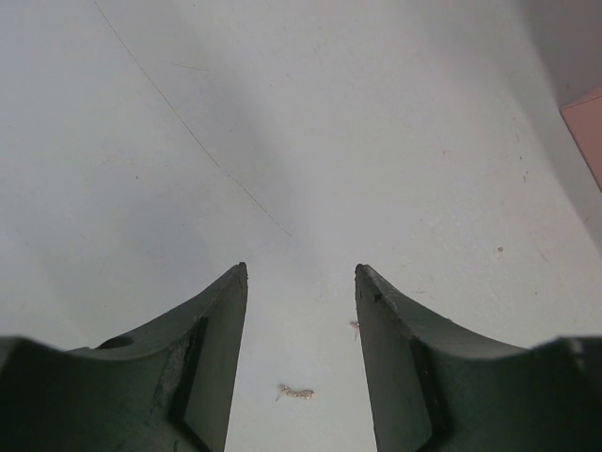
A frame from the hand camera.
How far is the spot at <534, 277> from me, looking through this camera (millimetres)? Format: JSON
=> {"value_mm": 286}
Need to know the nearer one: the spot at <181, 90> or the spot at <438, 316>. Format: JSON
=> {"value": "spot at <438, 316>"}
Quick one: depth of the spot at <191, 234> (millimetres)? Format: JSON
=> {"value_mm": 268}
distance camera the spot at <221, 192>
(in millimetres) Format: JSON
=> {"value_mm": 267}
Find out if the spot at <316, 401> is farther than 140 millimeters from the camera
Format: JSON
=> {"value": true}
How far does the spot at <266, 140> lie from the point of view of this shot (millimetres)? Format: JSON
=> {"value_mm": 267}
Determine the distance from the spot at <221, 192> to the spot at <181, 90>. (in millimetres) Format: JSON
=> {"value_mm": 78}
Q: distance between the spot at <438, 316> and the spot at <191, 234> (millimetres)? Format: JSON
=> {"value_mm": 212}
